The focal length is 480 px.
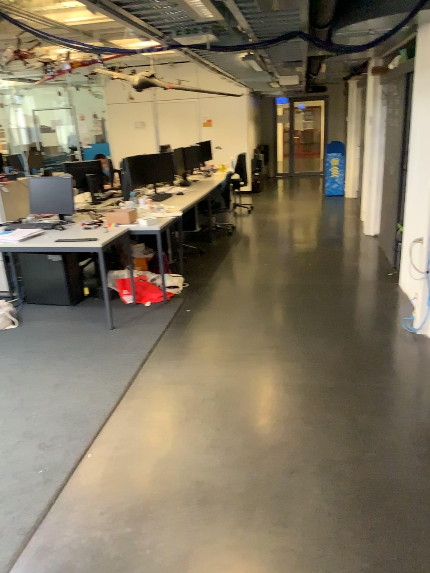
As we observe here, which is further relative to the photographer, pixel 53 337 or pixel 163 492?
pixel 53 337

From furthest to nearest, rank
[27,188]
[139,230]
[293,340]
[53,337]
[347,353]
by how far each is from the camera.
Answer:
[27,188], [139,230], [53,337], [293,340], [347,353]

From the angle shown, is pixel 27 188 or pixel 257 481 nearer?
pixel 257 481

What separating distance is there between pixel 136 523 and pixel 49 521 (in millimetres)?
374

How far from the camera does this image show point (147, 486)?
2180 millimetres

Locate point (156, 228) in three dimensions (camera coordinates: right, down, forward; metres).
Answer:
(-0.52, -0.47, 4.31)

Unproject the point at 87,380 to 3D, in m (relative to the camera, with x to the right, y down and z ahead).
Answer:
(-0.83, 0.65, 3.11)

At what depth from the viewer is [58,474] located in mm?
2275

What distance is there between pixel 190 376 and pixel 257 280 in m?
1.96

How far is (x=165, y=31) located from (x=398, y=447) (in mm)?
2922

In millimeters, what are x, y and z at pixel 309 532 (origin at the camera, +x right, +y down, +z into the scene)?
(375, 997, 1882)

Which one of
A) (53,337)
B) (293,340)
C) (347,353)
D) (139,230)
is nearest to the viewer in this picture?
(347,353)

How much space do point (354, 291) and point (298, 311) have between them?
0.72 metres

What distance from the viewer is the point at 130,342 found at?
11.9ft

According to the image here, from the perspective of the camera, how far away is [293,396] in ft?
9.20

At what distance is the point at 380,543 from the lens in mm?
1811

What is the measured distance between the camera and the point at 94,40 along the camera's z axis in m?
4.12

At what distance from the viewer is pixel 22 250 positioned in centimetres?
394

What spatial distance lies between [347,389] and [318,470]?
2.43ft

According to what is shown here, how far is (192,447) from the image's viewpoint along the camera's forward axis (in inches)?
95.3

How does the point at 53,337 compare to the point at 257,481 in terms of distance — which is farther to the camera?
the point at 53,337

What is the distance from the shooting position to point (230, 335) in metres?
3.65

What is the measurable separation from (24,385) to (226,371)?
131 centimetres
